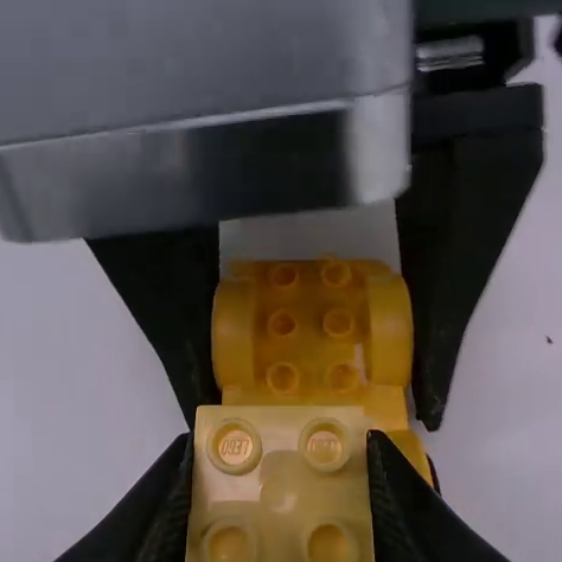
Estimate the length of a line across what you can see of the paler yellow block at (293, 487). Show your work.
Physical size ~ 3.2 cm
Edges: (192, 487), (368, 487)
Size in the image = 368 - 192 = 176 px
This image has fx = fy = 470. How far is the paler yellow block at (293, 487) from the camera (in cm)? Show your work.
Distance = focal length * physical size / size in the image = 470 * 3.2 / 176 = 8.5 cm
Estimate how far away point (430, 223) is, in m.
0.108
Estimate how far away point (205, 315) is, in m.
0.122
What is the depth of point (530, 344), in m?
0.154
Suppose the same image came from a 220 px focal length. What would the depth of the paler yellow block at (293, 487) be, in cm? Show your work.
Distance = focal length * physical size / size in the image = 220 * 3.2 / 176 = 4.0 cm
